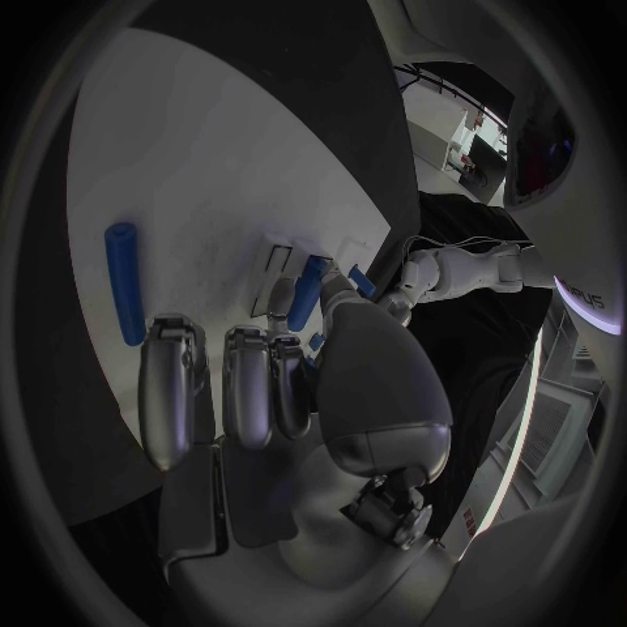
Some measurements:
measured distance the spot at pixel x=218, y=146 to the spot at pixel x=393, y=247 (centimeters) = 43.7
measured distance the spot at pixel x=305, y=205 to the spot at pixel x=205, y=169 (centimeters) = 7.9
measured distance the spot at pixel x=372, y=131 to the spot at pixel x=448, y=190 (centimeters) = 153.4
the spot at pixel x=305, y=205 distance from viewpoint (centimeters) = 12.7
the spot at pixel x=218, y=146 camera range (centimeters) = 6.4
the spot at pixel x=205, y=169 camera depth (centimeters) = 6.5
